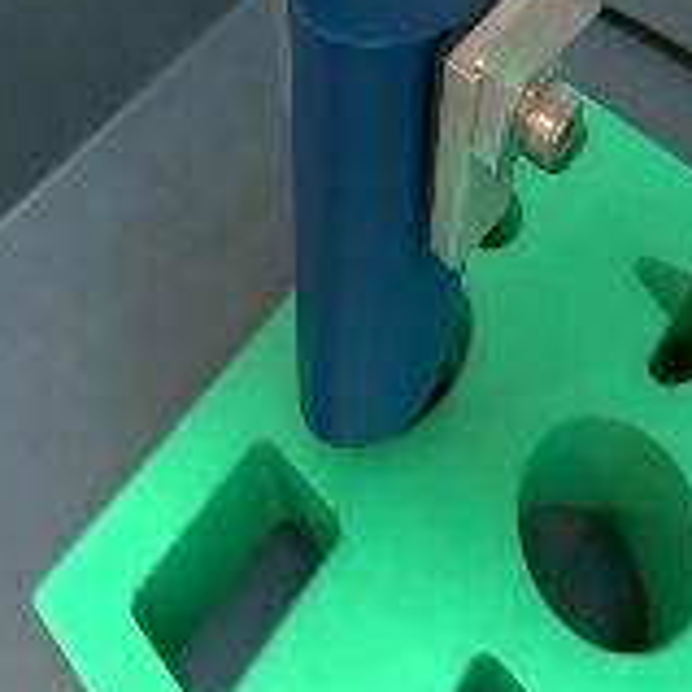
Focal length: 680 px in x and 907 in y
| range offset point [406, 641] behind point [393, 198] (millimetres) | 51 |
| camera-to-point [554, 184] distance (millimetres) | 242 |
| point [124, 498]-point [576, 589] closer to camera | point [124, 498] |
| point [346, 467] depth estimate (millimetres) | 200 |
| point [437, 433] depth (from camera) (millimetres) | 203 |
